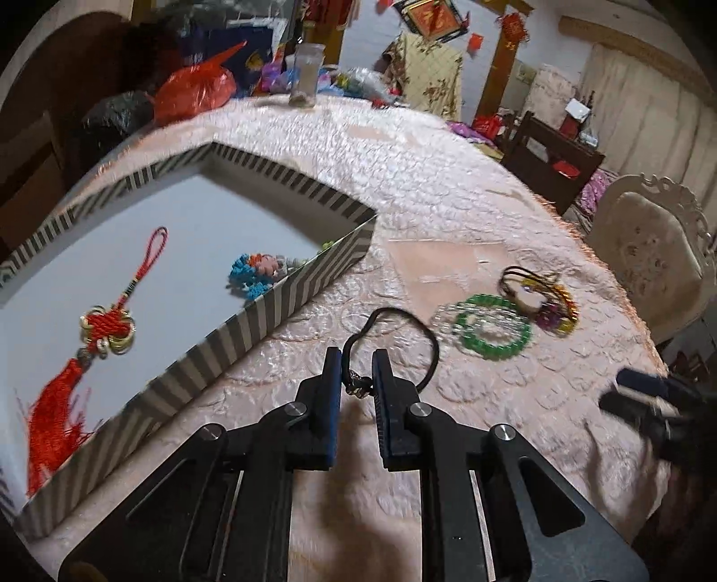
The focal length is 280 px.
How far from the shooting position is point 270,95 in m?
0.695

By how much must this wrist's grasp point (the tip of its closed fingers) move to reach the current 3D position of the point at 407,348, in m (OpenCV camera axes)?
(0.032, -0.002, 0.031)

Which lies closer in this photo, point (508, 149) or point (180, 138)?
point (180, 138)

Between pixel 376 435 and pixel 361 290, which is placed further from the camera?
pixel 361 290

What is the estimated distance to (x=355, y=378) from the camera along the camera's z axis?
4.88 inches

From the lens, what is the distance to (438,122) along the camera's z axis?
69.8cm

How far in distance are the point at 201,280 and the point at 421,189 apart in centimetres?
27.0

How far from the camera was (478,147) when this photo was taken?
200.8cm

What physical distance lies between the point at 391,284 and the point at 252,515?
6.69 inches

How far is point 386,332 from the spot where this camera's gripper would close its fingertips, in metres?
0.042

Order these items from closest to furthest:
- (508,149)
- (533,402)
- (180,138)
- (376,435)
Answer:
(376,435) → (533,402) → (180,138) → (508,149)

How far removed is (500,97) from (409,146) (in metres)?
3.555

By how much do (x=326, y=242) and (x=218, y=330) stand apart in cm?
12.3

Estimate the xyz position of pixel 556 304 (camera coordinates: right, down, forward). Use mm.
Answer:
(181, 10, 199)

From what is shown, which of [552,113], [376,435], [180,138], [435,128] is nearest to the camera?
[376,435]

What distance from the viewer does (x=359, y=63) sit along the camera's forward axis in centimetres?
204.4

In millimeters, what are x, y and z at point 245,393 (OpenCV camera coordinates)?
(-55, 51, 126)

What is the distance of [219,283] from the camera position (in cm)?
16.8

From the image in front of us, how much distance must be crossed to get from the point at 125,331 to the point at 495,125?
3.725 meters

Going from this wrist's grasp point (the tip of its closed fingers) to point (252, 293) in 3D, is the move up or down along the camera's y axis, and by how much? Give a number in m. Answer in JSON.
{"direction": "up", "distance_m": 0.035}

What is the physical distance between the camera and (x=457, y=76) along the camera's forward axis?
217.7 cm

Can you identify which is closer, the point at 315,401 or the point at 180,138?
the point at 315,401

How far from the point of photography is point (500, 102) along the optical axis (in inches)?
101.21

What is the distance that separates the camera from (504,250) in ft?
0.846

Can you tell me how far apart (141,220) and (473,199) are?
38.9 cm

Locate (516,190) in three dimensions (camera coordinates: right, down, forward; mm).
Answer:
(297, -189, 417)

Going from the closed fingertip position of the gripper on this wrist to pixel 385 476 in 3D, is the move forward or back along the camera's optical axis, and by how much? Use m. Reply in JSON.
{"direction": "back", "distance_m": 0.021}
